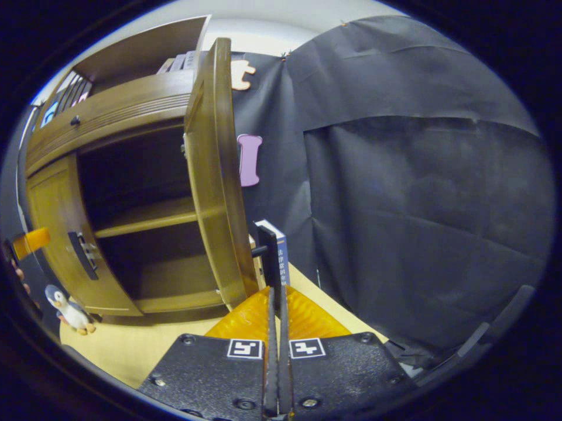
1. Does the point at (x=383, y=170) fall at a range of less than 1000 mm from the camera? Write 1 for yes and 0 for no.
1
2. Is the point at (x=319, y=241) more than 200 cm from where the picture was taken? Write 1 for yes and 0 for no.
0
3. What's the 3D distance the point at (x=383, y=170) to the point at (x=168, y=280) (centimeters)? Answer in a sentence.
A string stretched from the point at (x=383, y=170) to the point at (x=168, y=280) would measure 84.6 cm.
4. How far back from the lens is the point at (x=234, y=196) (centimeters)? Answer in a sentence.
The point at (x=234, y=196) lies at roughly 12.2 cm from the camera.
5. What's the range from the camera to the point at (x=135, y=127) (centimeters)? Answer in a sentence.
Looking through the camera, the point at (x=135, y=127) is about 24.2 cm away.
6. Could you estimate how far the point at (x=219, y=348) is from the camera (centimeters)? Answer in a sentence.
The camera is separated from the point at (x=219, y=348) by 5.5 cm.
